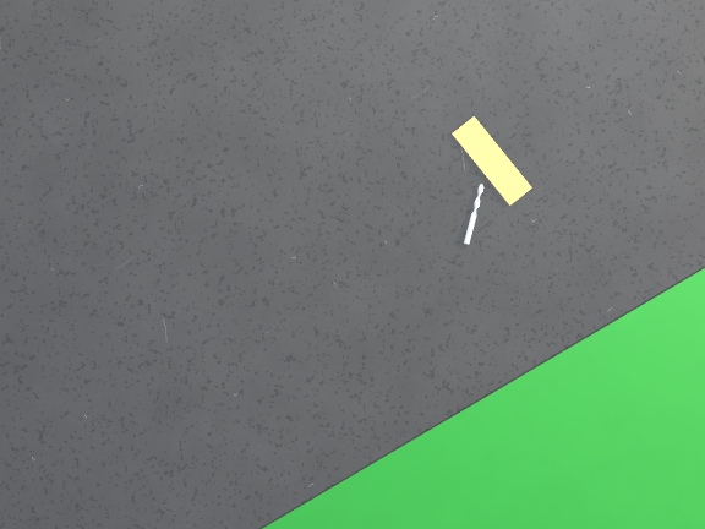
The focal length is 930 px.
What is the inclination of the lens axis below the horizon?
about 84°
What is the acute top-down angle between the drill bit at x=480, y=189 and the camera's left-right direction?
about 75°
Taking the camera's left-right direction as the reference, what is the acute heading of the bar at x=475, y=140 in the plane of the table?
about 52°
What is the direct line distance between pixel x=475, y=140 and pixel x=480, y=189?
about 4.7 centimeters
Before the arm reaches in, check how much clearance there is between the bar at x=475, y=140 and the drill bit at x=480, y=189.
about 0.7 centimeters
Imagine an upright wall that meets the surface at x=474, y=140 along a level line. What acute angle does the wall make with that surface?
about 90°
